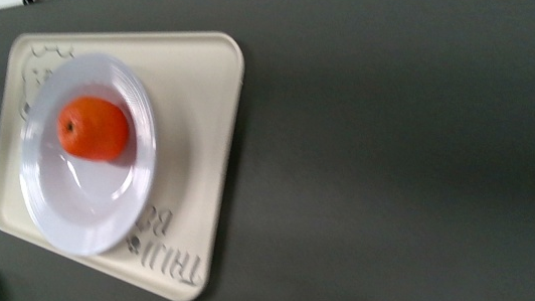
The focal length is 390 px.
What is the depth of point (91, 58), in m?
0.444
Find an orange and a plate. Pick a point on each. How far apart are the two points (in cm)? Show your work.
Orange: at (92, 128), depth ≈ 39.8 cm
Plate: at (83, 209), depth ≈ 47.2 cm
Offset in the image plane ≈ 9.5 cm
Depth offset = 47.2 - 39.8 = 7.4 cm
Total distance = √(offset in the image plane² + depth offset²) = √(9.5² + 7.4²) = 12.0 cm
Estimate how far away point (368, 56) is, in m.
0.319
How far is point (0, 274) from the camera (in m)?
0.554
